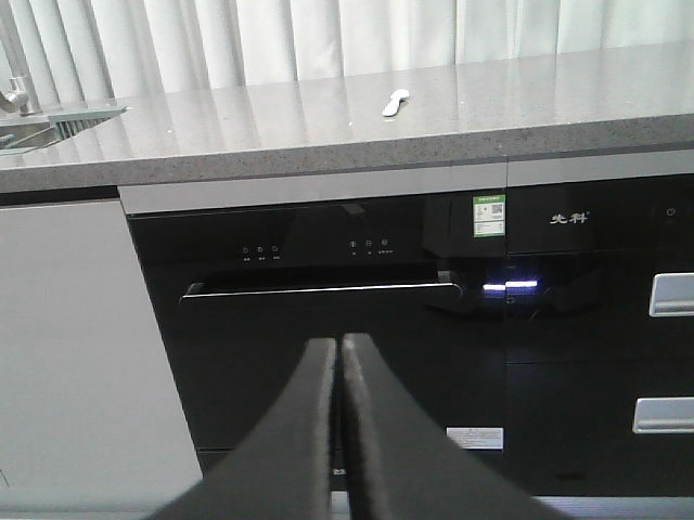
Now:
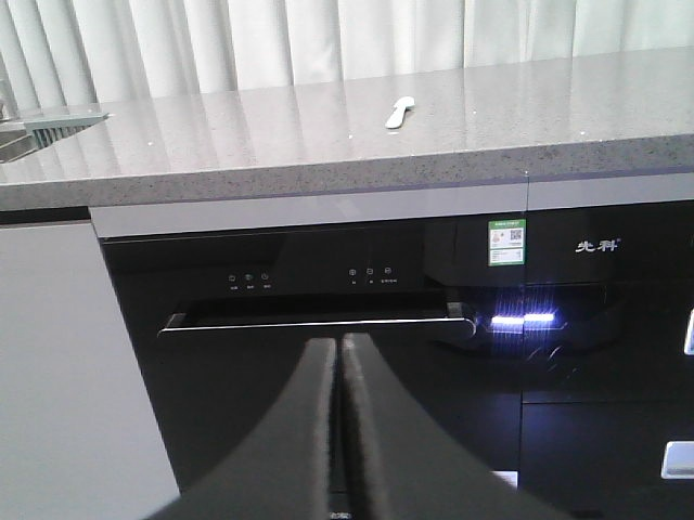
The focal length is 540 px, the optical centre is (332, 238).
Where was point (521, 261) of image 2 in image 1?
[502, 233]
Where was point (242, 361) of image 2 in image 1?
[253, 326]
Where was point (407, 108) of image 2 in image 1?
[401, 99]
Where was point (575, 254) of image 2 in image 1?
[550, 225]
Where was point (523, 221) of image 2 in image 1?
[503, 196]
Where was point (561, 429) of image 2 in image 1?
[541, 387]
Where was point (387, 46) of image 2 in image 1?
[385, 44]
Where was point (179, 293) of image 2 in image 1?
[197, 264]
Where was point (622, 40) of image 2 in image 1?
[603, 38]
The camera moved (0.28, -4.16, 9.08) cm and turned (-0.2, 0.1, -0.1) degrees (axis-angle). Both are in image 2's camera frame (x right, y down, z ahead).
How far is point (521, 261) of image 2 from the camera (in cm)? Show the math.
In image 1: (502, 233)
Lens distortion: small
Corrected for the turn = (502, 233) rotated by (0.2, -0.1, 0.1) degrees = (501, 231)
Shift in y = 231 - 261 = -30 px
Pixels from centre = 231 - 238 = -7 px
Depth = (focal length · move down - pixels from centre · move ahead) / shift = (540 · (-4.16) - (-7) · 9.08) / (-30) = (-2246.4 - (-63.56)) / (-30) = -2182.84 / (-30) = 72.8 cm
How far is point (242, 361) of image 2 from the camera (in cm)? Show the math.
In image 1: (253, 326)
Lens distortion: small
Corrected for the turn = (253, 326) rotated by (0.2, -0.1, 0.1) degrees = (252, 324)
Shift in y = 324 - 361 = -37 px
Pixels from centre = 324 - 238 = 86 px
Depth = (focal length · move down - pixels from centre · move ahead) / shift = (540 · (-4.16) - 86 · 9.08) / (-37) = (-2246.4 - 780.88) / (-37) = -3027.28 / (-37) = 81.8 cm
